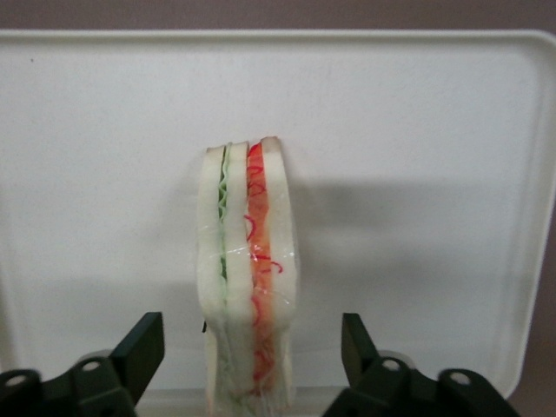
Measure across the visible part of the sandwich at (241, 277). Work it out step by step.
True span ≈ 4.5 cm
Opposite edges: (196, 277), (299, 277)
Apparent span = 299 - 196 = 103 px
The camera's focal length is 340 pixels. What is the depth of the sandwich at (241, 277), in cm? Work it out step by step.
Distance from the camera = focal length · true span / apparent span = 340 · 4.5 / 103 = 14.9 cm
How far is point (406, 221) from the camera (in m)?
0.228
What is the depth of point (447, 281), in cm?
23.8
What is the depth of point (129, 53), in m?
0.200
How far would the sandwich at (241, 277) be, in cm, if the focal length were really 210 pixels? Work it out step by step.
Distance from the camera = focal length · true span / apparent span = 210 · 4.5 / 103 = 9.2 cm
